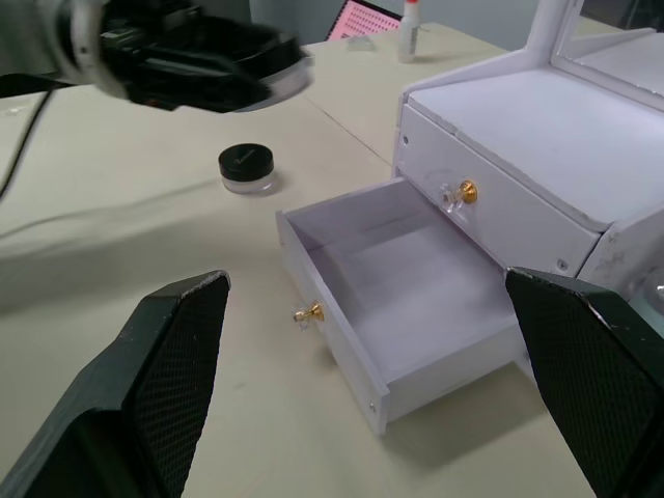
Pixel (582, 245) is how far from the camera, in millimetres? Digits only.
179
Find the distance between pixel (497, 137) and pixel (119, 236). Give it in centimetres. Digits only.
30.1
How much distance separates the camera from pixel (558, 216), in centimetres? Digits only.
18.6
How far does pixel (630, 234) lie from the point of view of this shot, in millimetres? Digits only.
173
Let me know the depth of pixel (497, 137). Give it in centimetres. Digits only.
22.5
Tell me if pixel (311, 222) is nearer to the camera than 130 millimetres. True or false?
False
